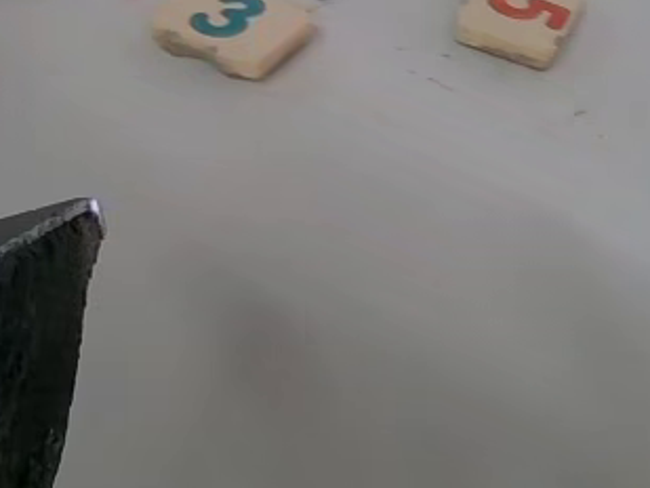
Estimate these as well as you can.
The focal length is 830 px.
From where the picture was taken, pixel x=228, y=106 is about 18.7 centimeters away.
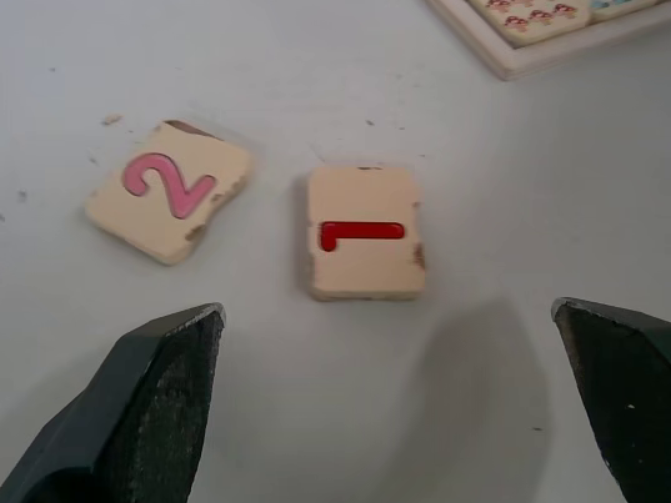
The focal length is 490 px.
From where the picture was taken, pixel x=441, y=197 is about 13.1 centimeters away.
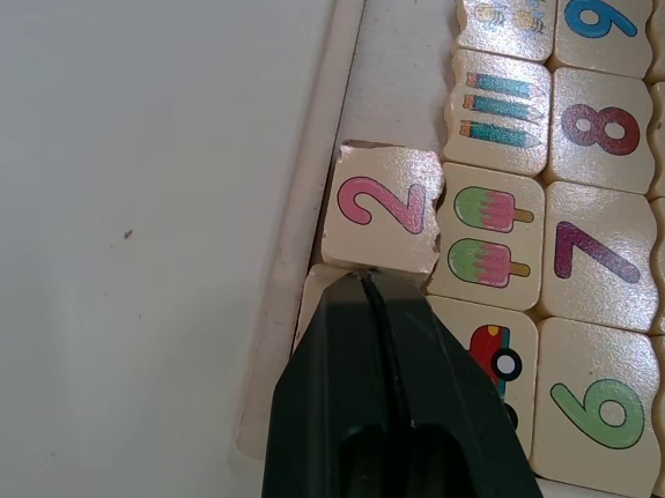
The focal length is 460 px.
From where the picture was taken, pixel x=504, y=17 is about 13.2 centimeters away.
